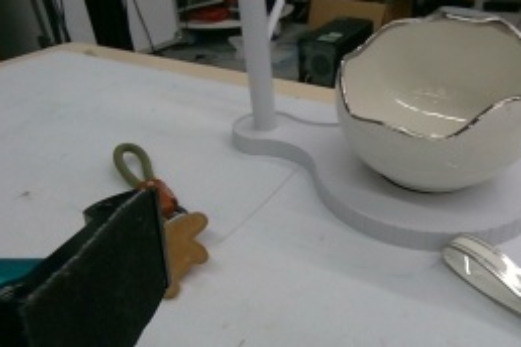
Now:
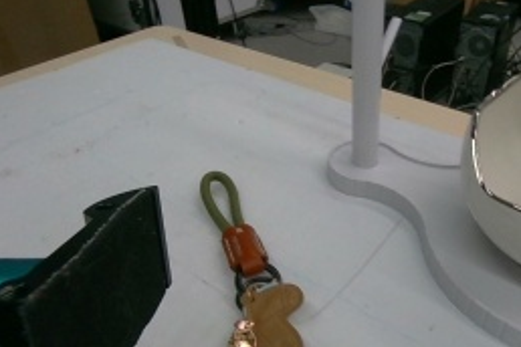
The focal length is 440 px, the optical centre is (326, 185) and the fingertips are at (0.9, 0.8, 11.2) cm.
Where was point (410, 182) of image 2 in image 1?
[305, 138]
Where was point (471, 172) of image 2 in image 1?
[341, 104]
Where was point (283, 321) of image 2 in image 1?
[191, 241]
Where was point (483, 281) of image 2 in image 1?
[364, 197]
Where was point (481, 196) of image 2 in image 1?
[349, 121]
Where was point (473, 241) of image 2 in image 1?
[359, 173]
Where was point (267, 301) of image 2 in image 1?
[176, 228]
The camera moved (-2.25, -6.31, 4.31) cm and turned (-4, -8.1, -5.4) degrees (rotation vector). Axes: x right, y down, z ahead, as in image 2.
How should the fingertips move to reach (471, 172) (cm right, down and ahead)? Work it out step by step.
Match in image 1: (341, 104)
Lens distortion: small
Corrected for the turn = (341, 104) rotated by (4, 8.1, 5.4) degrees = (414, 75)
Parallax in y = 75 - 172 = -97 px
Pixels from centre = 75 - 185 = -110 px
Depth = (focal length * move down - pixels from centre * move ahead) / parallax = (440 * (-6.31) - (-110) * 4.31) / (-97) = (-2776.4 - (-474.1)) / (-97) = -2302.3 / (-97) = 23.7 cm
Right of the camera = (x - centre x) * depth / focal length = (471 - 326) * 23.7 / 440 = 7.8 cm
Down from the camera = (y - centre y) * depth / focal length = (172 - 185) * 23.7 / 440 = -0.7 cm
From the fingertips = (right, down, depth) - fingertips = (7.8, -0.7, 23.7) - (0.9, 0.8, 11.2) = (6.9, -1.5, 12.5) cm
Would the fingertips close on that exact spot? no
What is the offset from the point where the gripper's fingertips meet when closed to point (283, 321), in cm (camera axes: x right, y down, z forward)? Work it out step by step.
Match in image 1: (191, 241)
Lens distortion: small
Corrected for the turn = (191, 241) rotated by (4, 8.1, 5.4) degrees = (254, 199)
Parallax in y = 199 - 321 = -122 px
Pixels from centre = 199 - 185 = 14 px
Depth = (focal length * move down - pixels from centre * move ahead) / parallax = (440 * (-6.31) - 14 * 4.31) / (-122) = (-2776.4 - 60.34) / (-122) = -2836.74 / (-122) = 23.3 cm
Right of the camera = (x - centre x) * depth / focal length = (283 - 326) * 23.3 / 440 = -2.3 cm
Down from the camera = (y - centre y) * depth / focal length = (321 - 185) * 23.3 / 440 = 7.2 cm
From the fingertips = (right, down, depth) - fingertips = (-2.3, 7.2, 23.3) - (0.9, 0.8, 11.2) = (-3.2, 6.4, 12.1) cm
Would the fingertips close on that exact spot? no
